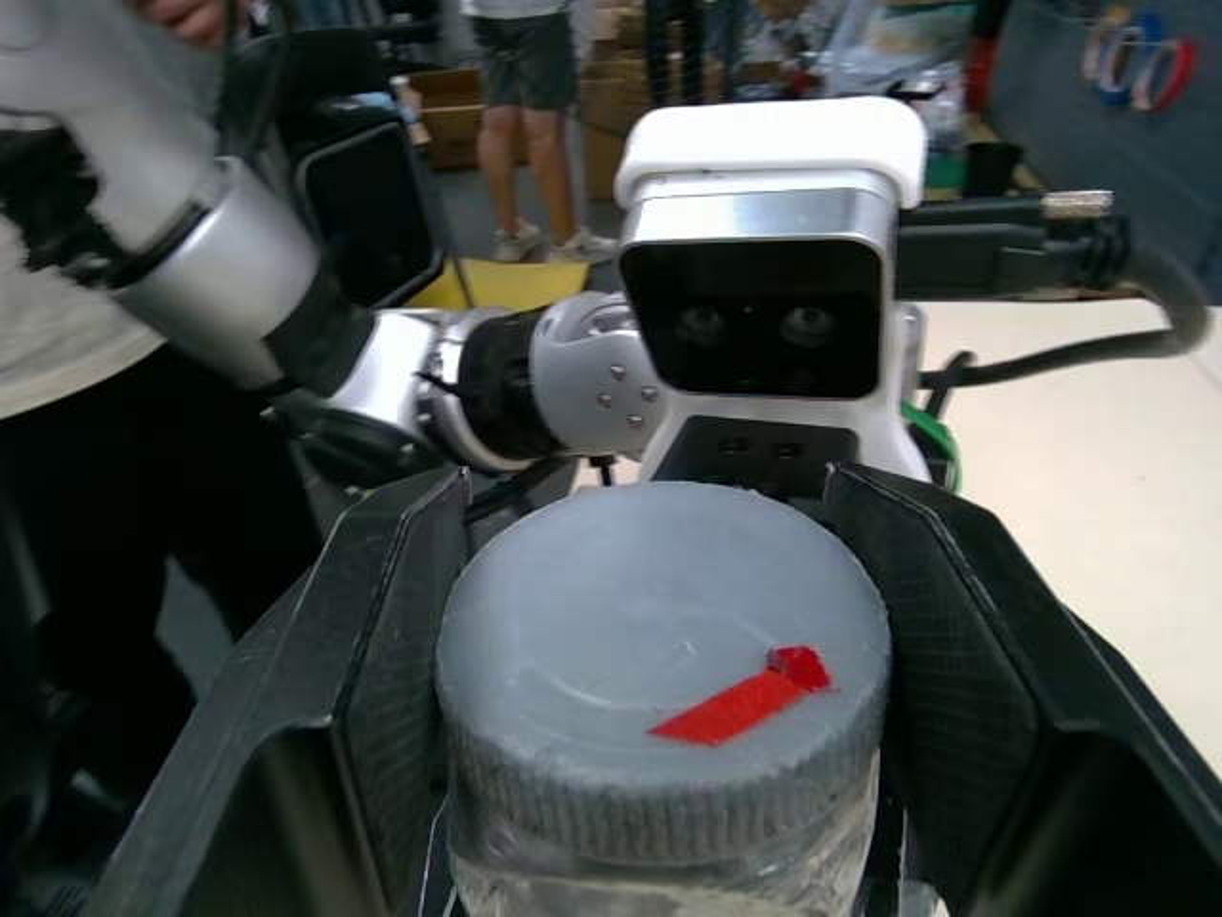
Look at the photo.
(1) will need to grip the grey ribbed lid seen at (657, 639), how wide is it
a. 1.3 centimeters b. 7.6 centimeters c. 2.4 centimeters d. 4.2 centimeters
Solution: d
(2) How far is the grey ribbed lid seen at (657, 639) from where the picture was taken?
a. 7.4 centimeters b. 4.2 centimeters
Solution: a
